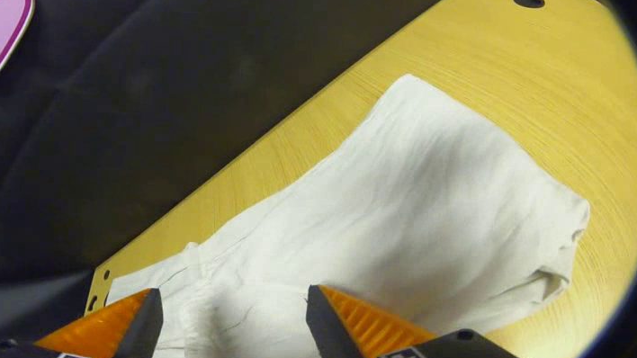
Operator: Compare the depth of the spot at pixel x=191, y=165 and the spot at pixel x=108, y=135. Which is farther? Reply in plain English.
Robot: Of the spot at pixel x=191, y=165 and the spot at pixel x=108, y=135, the more distant from the viewpoint is the spot at pixel x=191, y=165.
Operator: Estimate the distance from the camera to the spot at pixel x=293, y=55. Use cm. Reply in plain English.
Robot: The spot at pixel x=293, y=55 has a depth from the camera of 30.3 cm.
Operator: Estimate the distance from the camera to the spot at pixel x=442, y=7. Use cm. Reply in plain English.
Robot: In camera coordinates, the spot at pixel x=442, y=7 has a depth of 31.5 cm.
